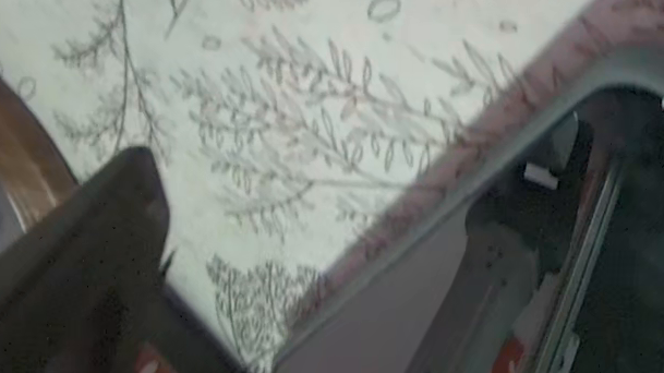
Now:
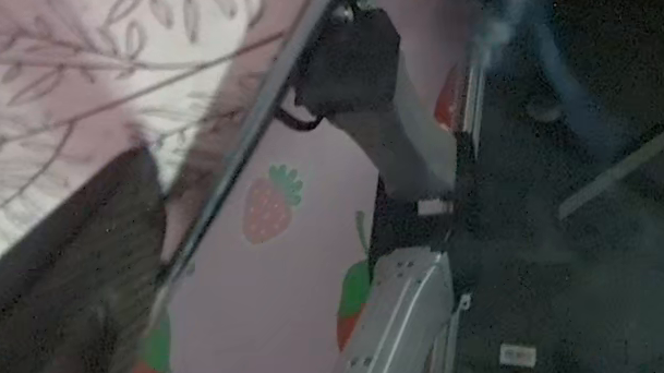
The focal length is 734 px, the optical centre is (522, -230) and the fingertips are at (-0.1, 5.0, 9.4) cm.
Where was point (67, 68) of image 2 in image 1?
[318, 153]
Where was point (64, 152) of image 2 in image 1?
[302, 197]
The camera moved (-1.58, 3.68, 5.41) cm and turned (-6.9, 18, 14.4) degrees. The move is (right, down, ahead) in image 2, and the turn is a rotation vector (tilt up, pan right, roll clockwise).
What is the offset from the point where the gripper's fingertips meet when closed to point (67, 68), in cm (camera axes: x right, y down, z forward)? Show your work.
In image 1: (318, 153)
Lens distortion: small, but non-square pixels can throw off triangulation
Depth by eye ~ 8.7 cm
Right of the camera ~ -5.4 cm
Down from the camera ~ 3.3 cm
Offset = (right, down, depth) - fingertips = (-5.4, 3.3, 8.7) - (-0.1, 5.0, 9.4) = (-5.3, -1.7, -0.7) cm
Between the fingers? no
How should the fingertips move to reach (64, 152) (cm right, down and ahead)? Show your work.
In image 1: (302, 197)
Lens distortion: small, but non-square pixels can throw off triangulation
Depth by eye ~ 9.4 cm
Right of the camera ~ -5.9 cm
Down from the camera ~ 4.6 cm
Offset = (right, down, depth) - fingertips = (-5.9, 4.6, 9.4) - (-0.1, 5.0, 9.4) = (-5.8, -0.4, 0.0) cm
Between the fingers? no
